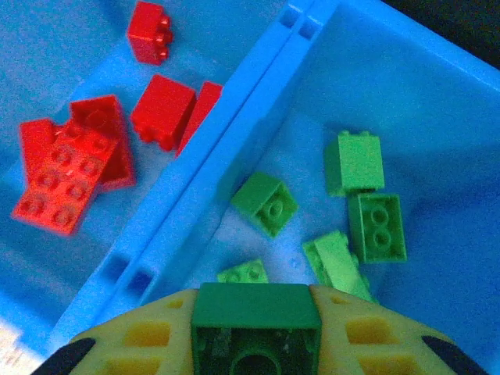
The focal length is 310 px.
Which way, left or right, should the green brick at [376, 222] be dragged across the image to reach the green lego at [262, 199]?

Left.

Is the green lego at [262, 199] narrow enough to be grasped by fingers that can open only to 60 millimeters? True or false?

True.

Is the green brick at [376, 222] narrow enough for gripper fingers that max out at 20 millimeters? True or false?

False.

